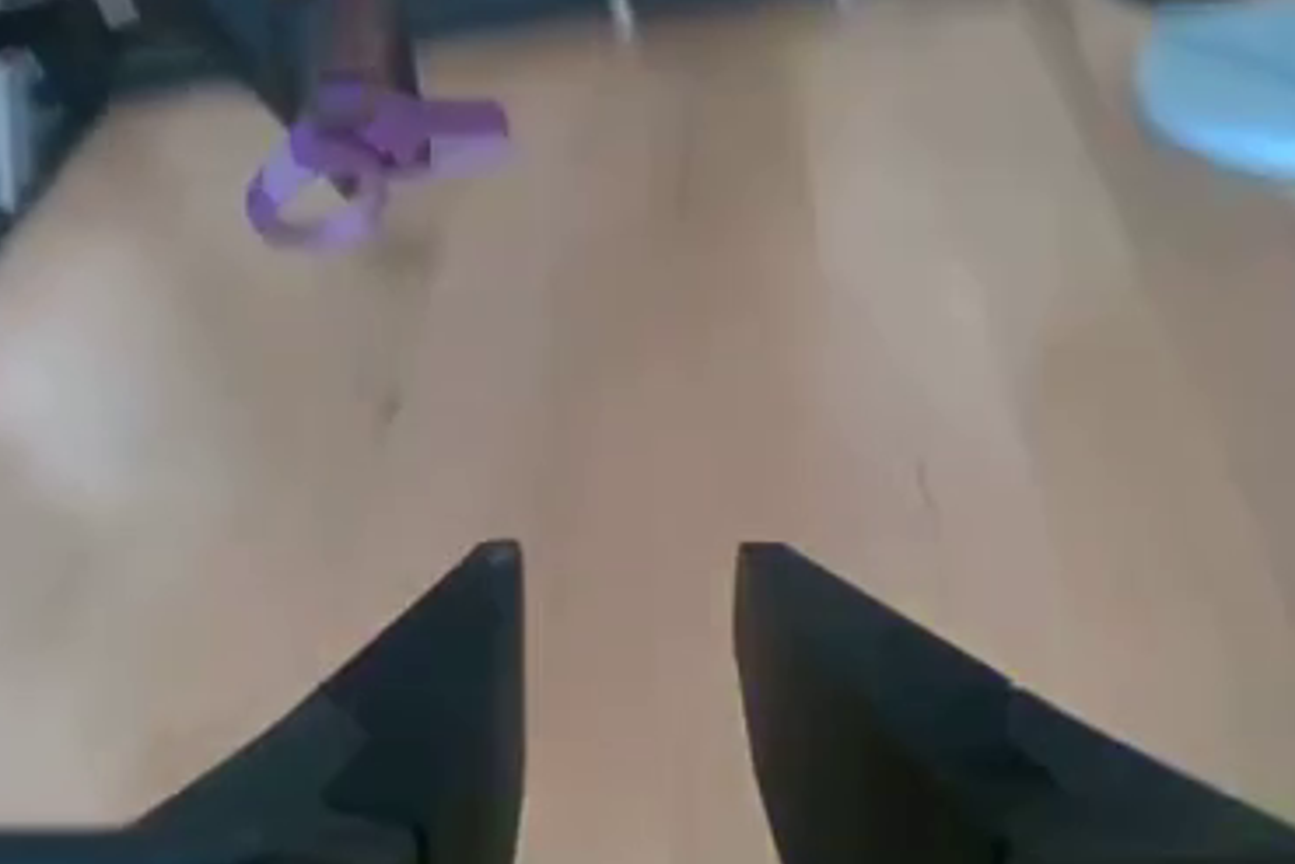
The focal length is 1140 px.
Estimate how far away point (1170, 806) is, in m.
0.061
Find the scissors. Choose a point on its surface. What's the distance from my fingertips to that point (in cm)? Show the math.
Where the fingertips would meet: at (647, 607), depth ≈ 10.9 cm
Scissors: at (376, 134), depth ≈ 29.3 cm
Ahead = object depth − fingertip depth = 29.3 − 10.9 = 18.4 cm
Right of the fingertips ≈ -5.2 cm
Down from the fingertips ≈ -9.1 cm
Straight-line distance = √(ahead² + right² + down²) = √(18.4² + (-5.2)² + (-9.1)²) = 21.2 cm
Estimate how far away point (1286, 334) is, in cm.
30.7
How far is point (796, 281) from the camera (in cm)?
37.3
